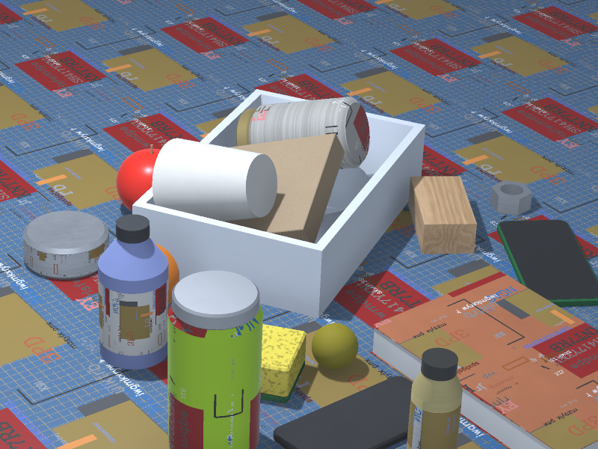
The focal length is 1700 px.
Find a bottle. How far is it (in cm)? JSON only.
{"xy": [133, 297], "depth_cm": 150.5}
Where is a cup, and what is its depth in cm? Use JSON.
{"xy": [214, 180], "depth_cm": 162.8}
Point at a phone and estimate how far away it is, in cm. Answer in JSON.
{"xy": [549, 261], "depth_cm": 172.4}
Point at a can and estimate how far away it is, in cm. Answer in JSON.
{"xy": [65, 244], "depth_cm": 166.4}
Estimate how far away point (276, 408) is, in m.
1.498
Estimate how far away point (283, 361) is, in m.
1.498
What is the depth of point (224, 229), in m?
1.626
